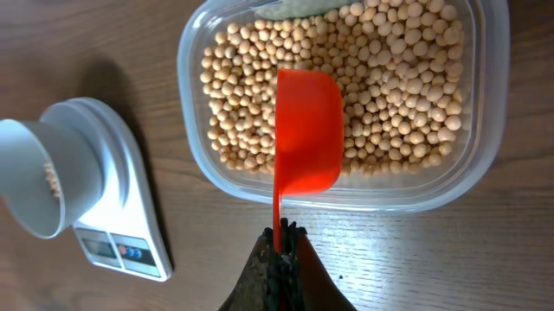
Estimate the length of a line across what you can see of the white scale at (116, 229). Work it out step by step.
True span ≈ 22.0 cm
Edges: (78, 97), (132, 274)
Span in pixels = √((132 − 78)² + (274 − 97)²) = 185 px
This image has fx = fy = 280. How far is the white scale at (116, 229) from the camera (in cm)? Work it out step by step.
Distance = focal length × true span / span in pixels = 280 × 22.0 / 185 = 33.3 cm
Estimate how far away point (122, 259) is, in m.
0.35
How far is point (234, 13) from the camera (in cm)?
15.4
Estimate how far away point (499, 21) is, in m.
0.10
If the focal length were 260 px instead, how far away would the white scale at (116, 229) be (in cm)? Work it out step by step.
Distance = focal length × true span / span in pixels = 260 × 22.0 / 185 = 30.9 cm
